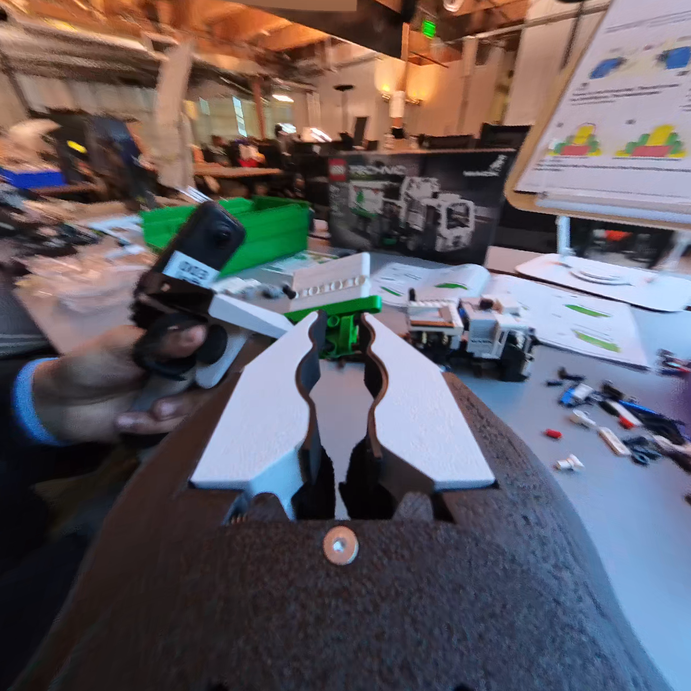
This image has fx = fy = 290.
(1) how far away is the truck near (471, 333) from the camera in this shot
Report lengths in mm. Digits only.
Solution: 278
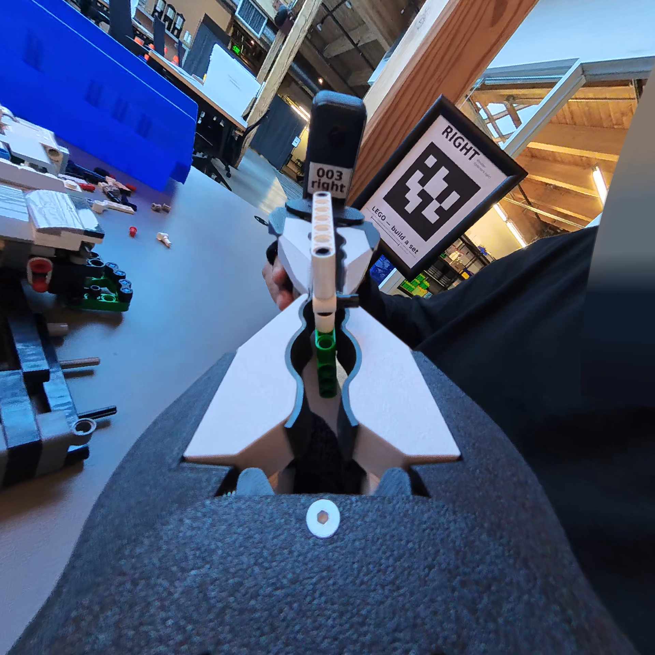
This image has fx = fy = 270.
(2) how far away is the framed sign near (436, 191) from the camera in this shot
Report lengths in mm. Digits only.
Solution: 623
